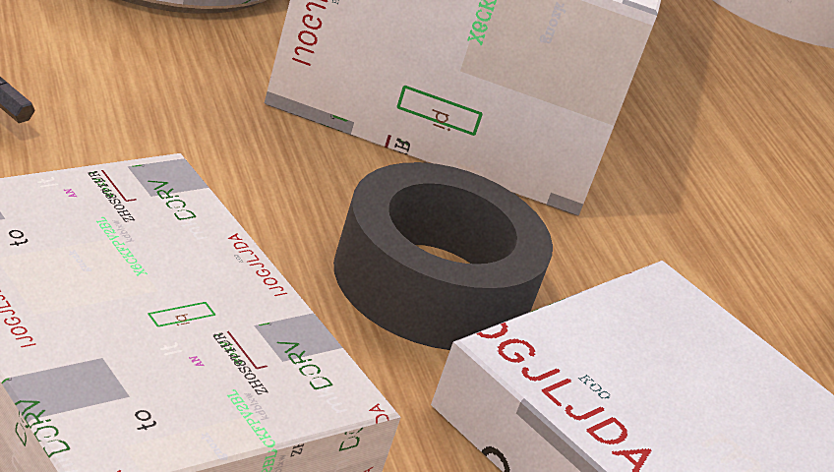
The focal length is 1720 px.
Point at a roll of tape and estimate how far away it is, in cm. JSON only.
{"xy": [450, 224], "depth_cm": 43.1}
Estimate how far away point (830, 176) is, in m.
0.52
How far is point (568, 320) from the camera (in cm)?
38.9
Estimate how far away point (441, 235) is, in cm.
43.3
